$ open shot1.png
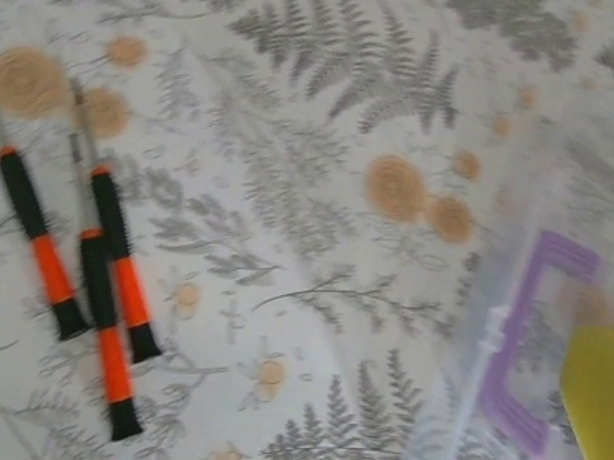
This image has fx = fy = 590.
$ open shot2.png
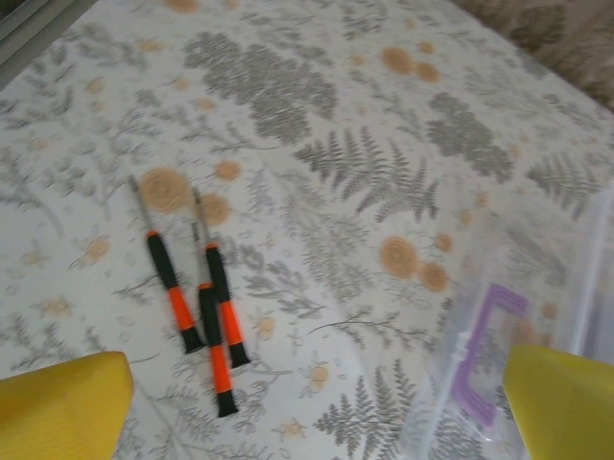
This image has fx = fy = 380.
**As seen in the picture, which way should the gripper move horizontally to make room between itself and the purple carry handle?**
left

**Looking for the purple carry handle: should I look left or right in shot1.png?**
right

